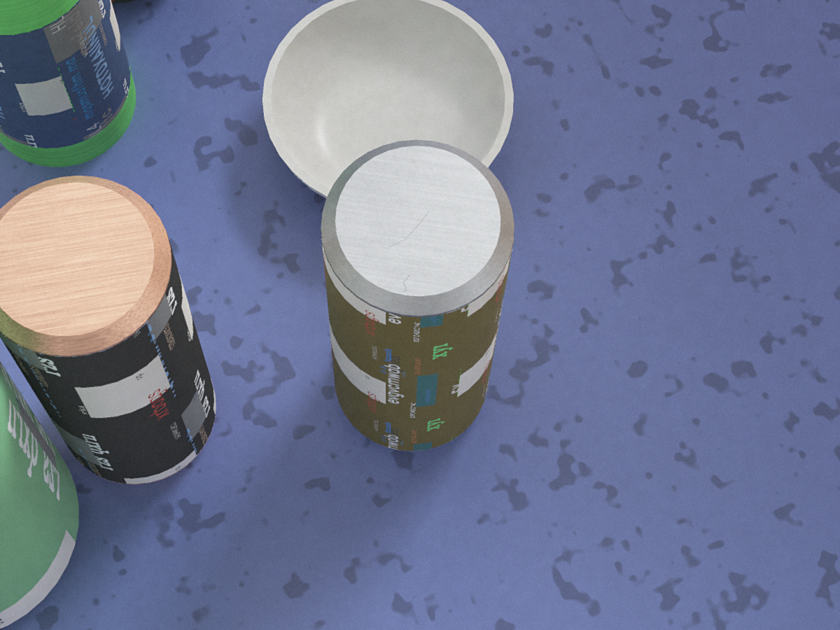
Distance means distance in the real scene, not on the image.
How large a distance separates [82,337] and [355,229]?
0.257 ft

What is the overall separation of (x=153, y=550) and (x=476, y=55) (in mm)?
211

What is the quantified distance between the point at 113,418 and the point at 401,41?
0.199 metres

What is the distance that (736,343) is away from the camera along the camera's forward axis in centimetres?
57.7

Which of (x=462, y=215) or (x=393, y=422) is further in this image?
(x=393, y=422)

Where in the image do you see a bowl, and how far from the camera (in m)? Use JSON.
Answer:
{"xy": [383, 85], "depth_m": 0.608}

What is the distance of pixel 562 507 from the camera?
55.4cm

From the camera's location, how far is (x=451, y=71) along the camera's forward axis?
605 millimetres

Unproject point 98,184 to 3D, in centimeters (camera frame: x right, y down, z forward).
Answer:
(-8.8, -3.6, 44.8)

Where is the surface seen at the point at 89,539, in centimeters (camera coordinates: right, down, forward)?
(-11.0, 7.5, 54.7)

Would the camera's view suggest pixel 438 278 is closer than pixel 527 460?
Yes

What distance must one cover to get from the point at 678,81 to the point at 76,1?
22.9 centimetres

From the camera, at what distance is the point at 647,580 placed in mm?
546

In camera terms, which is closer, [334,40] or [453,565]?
[453,565]

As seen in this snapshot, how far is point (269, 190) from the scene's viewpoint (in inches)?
23.46

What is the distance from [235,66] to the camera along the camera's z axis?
61.4 centimetres

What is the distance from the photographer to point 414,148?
453mm

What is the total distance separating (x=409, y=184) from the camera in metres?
0.449
